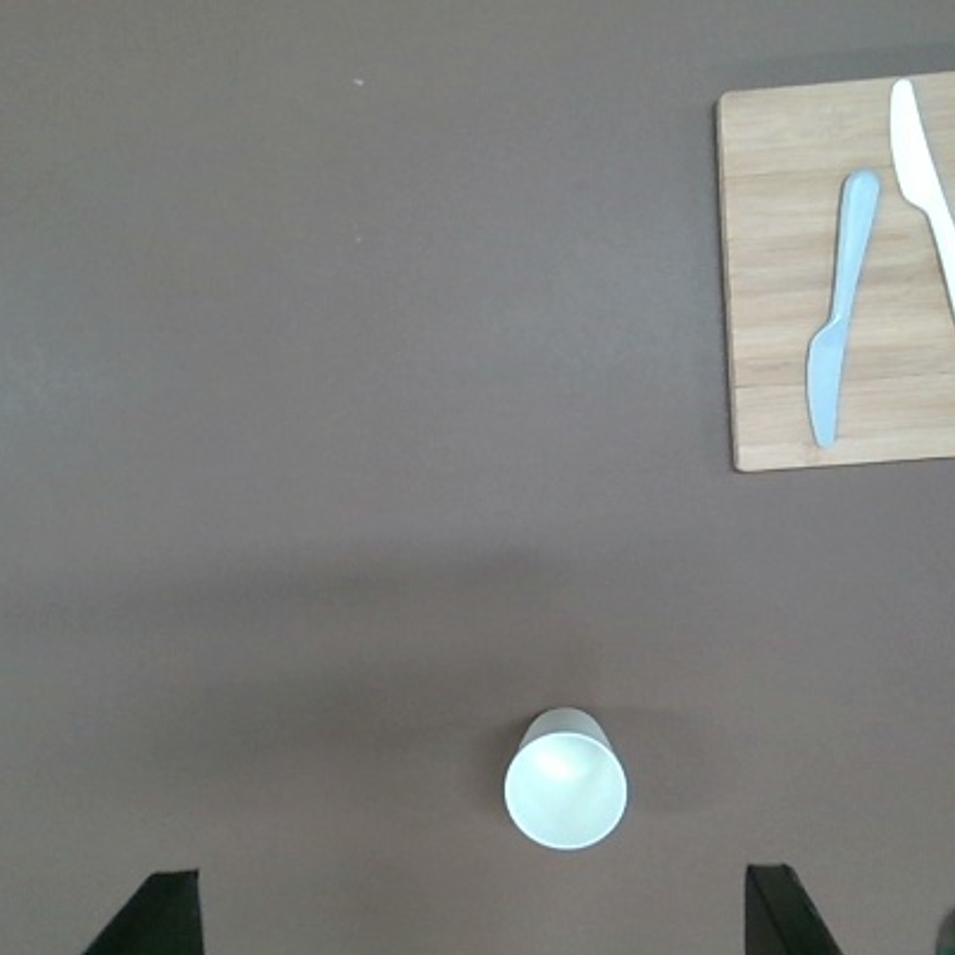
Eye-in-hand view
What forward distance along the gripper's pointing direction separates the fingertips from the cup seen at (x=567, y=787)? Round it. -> About 40 cm
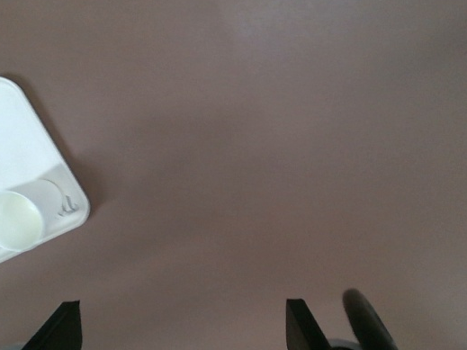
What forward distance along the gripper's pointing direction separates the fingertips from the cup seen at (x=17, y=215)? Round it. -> About 27 cm
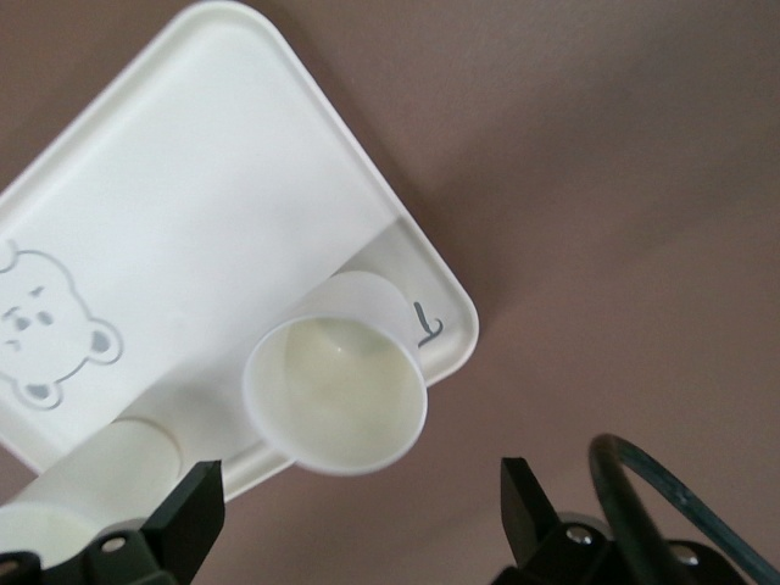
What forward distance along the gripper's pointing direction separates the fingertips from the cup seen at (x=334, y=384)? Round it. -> About 10 cm
